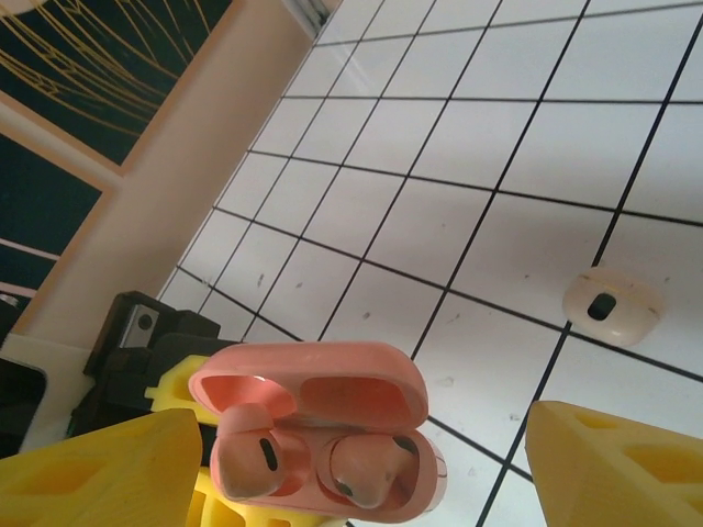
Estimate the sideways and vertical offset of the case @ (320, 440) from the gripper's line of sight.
left: 0.9 centimeters / down: 1.0 centimeters
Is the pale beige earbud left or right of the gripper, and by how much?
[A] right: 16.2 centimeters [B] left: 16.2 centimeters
[A]
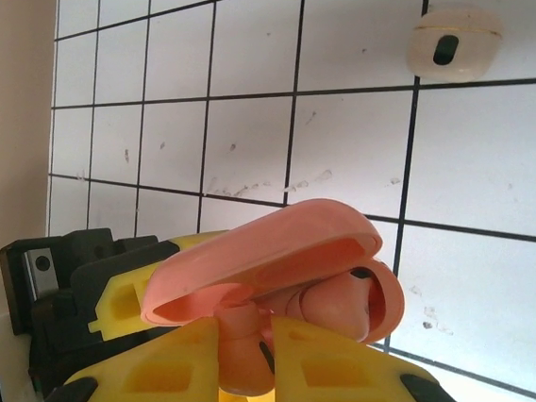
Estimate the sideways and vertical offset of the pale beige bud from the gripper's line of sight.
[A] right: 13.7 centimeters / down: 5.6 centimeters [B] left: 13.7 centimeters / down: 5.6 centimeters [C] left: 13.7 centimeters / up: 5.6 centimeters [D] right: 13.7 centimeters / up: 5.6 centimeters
[D]
